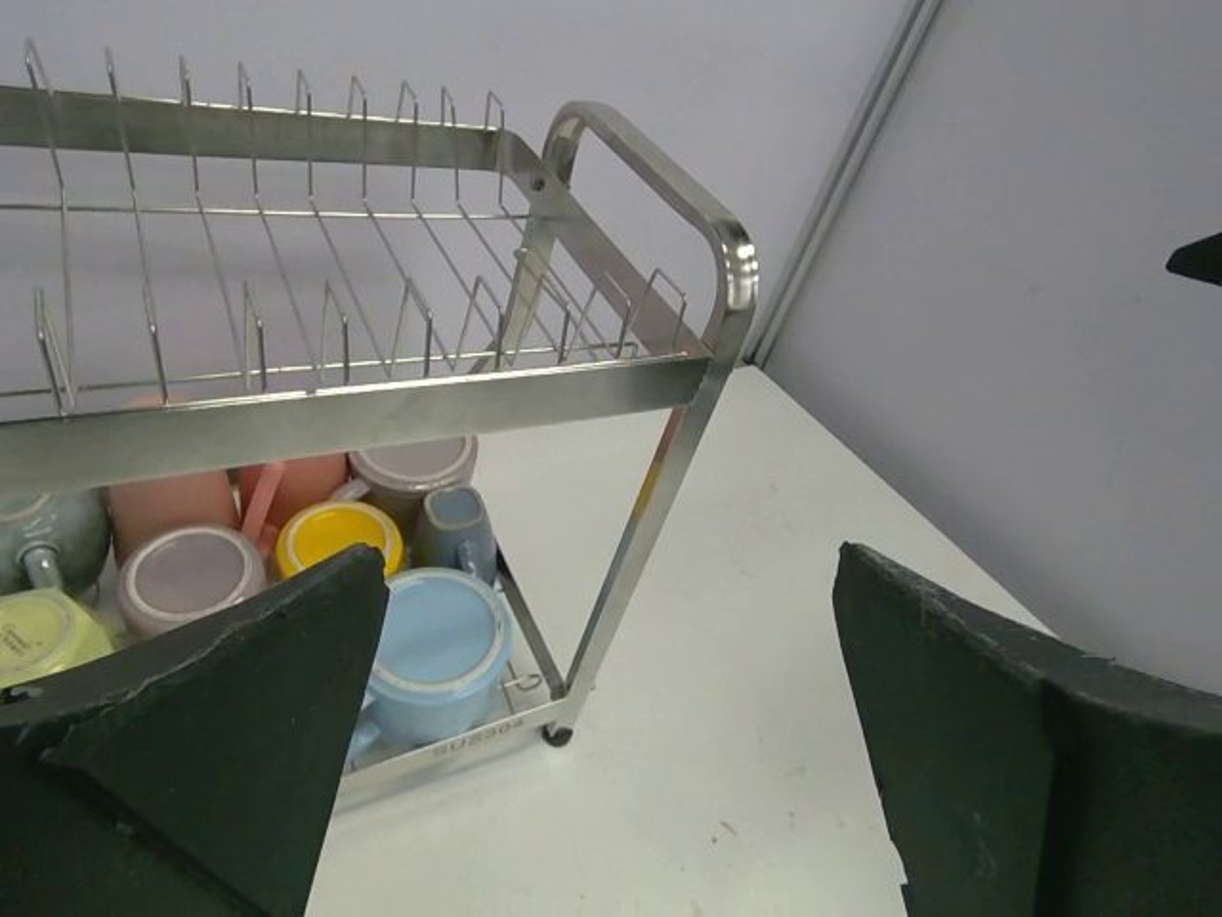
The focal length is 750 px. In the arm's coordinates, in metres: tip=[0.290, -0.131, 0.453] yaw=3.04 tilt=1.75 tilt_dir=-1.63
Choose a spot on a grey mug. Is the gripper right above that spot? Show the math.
Grey mug: pixel (455, 539)
Spot straight below the gripper: below the picture
Gap right in the picture ≈ -0.043 m
Gap up in the picture ≈ 0.277 m
Picture right, in the arm's axes = (cos(yaw), sin(yaw)) = (cos(3.04), sin(3.04)) = (-0.995, 0.101)
Picture up, in the arm's axes = (-sin(yaw), cos(yaw)) = (-0.101, -0.995)
Move = gap right × picture right + gap up × picture up = -0.043 × (-0.995, 0.101) + 0.277 × (-0.101, -0.995) = (0.015, -0.280) m
Goal = tip + move = (0.290, -0.131) + (0.015, -0.280) = (0.305, -0.411) m
Length of the move = √(0.015² + (-0.280)²) = 0.280 m
Lined up (within 0.02 m)? 0.280 ≥ 0.02, so no
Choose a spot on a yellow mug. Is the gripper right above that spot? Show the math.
Yellow mug: pixel (333, 526)
Spot straight below the gripper: below the picture
Gap right in the picture ≈ -0.126 m
Gap up in the picture ≈ 0.265 m
Picture right, in the arm's axes = (cos(yaw), sin(yaw)) = (cos(3.04), sin(3.04)) = (-0.995, 0.101)
Picture up, in the arm's axes = (-sin(yaw), cos(yaw)) = (-0.101, -0.995)
Move = gap right × picture right + gap up × picture up = -0.126 × (-0.995, 0.101) + 0.265 × (-0.101, -0.995) = (0.099, -0.276) m
Goal = tip + move = (0.290, -0.131) + (0.099, -0.276) = (0.389, -0.407) m
Length of the move = √(0.099² + (-0.276)²) = 0.293 m
Lined up (within 0.02 m)? 0.293 ≥ 0.02, so no
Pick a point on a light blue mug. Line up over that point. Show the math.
Light blue mug: pixel (447, 629)
Spot straight below the gripper: below the picture
Gap right in the picture ≈ -0.035 m
Gap up in the picture ≈ 0.198 m
Picture right, in the arm's axes = (cos(yaw), sin(yaw)) = (cos(3.04), sin(3.04)) = (-0.995, 0.101)
Picture up, in the arm's axes = (-sin(yaw), cos(yaw)) = (-0.101, -0.995)
Move = gap right × picture right + gap up × picture up = -0.035 × (-0.995, 0.101) + 0.198 × (-0.101, -0.995) = (0.015, -0.201) m
Goal = tip + move = (0.290, -0.131) + (0.015, -0.201) = (0.305, -0.332) m
Length of the move = √(0.015² + (-0.201)²) = 0.202 m
Lined up before the move (within 0.02 m)? 0.202 ≥ 0.02, so no
